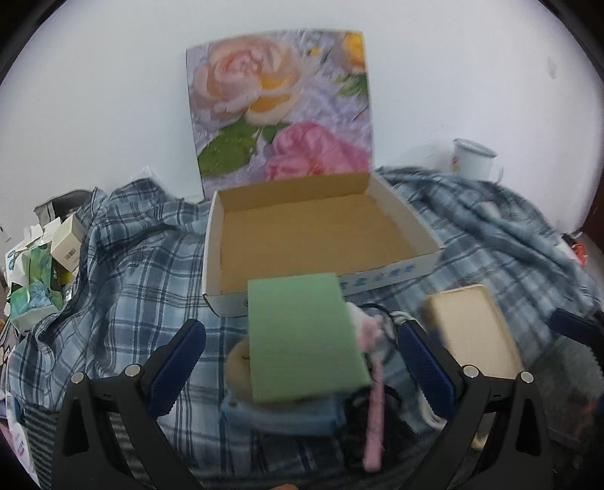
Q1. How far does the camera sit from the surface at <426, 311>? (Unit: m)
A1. 0.192 m

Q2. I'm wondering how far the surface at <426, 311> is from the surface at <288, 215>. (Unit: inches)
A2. 8.4 in

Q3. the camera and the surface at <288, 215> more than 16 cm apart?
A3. yes

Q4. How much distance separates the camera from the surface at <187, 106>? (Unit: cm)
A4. 30.3 cm

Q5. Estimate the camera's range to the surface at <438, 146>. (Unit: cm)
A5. 44.5 cm

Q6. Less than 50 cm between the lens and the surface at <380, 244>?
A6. yes

